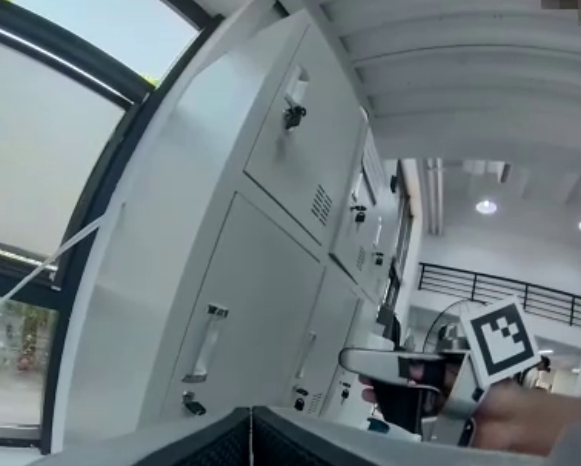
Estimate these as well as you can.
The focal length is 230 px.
- Say which is more distant from the camera: the surface at (x=117, y=234) or the surface at (x=209, y=394).
- The surface at (x=117, y=234)
- Between the surface at (x=203, y=280) and the surface at (x=185, y=151), which is nearer the lens?
- The surface at (x=203, y=280)
- need distance the surface at (x=291, y=309) to the surface at (x=117, y=234)
- 17.2 inches
